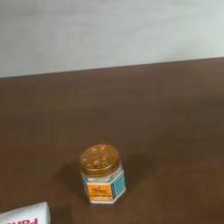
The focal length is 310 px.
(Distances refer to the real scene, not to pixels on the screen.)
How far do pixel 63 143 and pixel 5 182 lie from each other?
0.09m

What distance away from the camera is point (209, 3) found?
55.7 centimetres

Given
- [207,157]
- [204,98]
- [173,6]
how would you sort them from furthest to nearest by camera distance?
[173,6]
[204,98]
[207,157]

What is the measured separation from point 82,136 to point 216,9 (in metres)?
0.35

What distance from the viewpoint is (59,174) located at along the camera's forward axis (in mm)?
373

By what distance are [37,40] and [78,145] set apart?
0.908 ft

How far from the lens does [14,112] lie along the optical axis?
0.51m

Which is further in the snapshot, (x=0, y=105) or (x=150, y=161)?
(x=0, y=105)

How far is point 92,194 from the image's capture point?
12.26 inches

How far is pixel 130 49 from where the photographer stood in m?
0.61

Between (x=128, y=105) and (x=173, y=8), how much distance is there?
0.710 feet

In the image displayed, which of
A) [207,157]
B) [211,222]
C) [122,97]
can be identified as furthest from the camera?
[122,97]

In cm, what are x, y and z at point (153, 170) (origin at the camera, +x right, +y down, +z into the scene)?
(4.8, 6.6, 35.4)

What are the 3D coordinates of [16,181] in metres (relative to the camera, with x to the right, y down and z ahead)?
(-0.107, 0.079, 0.372)

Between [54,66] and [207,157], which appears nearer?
[207,157]

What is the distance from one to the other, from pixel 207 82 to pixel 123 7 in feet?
0.67

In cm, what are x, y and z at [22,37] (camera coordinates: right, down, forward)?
(-16.5, -14.0, 60.2)

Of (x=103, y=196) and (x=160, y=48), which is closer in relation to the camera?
(x=103, y=196)

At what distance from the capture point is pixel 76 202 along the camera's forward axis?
332mm

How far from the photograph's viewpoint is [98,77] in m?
0.59

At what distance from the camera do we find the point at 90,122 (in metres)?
0.46

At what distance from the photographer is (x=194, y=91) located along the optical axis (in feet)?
1.64

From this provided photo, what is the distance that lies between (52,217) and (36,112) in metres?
0.22
